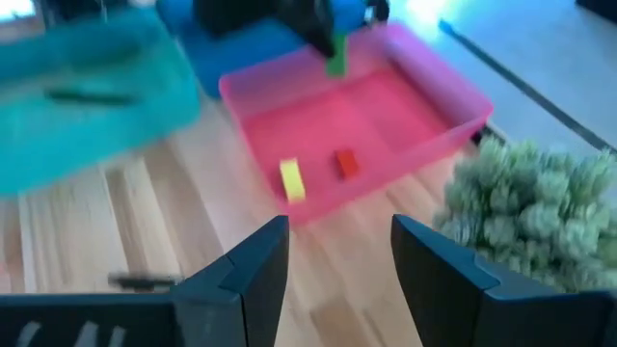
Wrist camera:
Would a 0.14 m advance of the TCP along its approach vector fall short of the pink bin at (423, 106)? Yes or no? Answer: Yes
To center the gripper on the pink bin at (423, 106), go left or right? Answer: right
